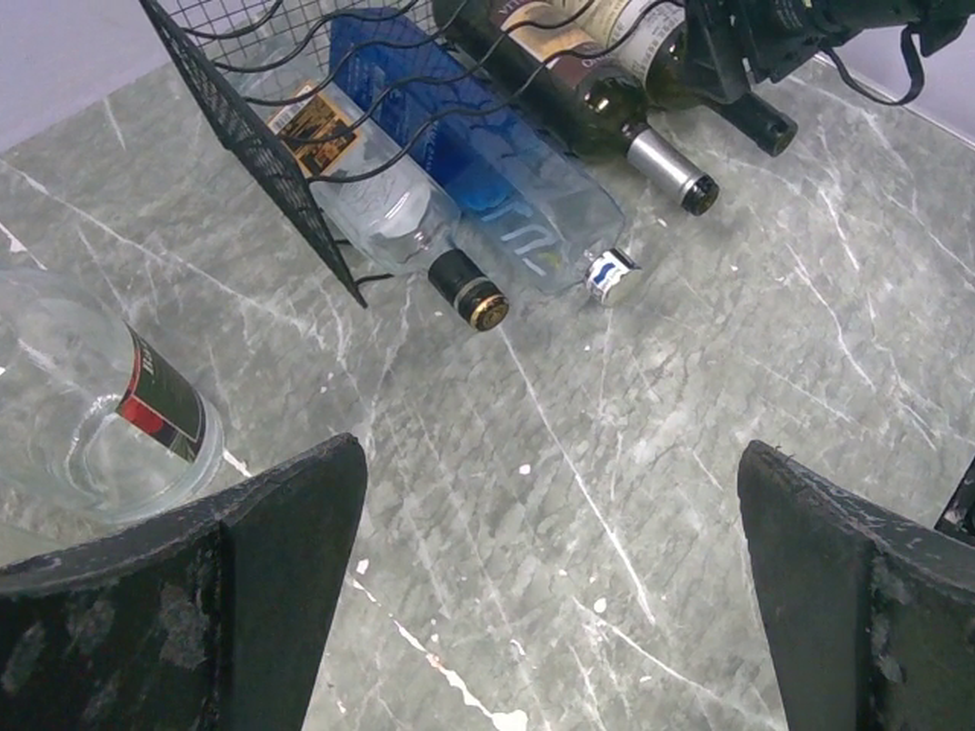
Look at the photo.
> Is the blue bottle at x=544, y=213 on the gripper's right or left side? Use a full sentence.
Horizontally, the blue bottle at x=544, y=213 is offset from the gripper to the left.
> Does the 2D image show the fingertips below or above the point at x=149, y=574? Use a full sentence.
The fingertips appear above the point at x=149, y=574 in the 2D image.
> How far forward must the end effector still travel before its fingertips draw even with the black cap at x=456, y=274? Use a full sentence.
The black cap at x=456, y=274 lies ahead of the gripper tips, along the gripper axis, by 22.1 centimeters.
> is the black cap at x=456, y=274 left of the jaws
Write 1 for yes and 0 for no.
1
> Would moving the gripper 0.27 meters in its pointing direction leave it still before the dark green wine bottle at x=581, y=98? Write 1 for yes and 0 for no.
1
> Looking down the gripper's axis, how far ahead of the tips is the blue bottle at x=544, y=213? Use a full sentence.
For the fingertips to be even with the blue bottle at x=544, y=213, the arm must advance 25.7 centimeters.
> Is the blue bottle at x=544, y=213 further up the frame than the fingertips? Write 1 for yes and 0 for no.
1.
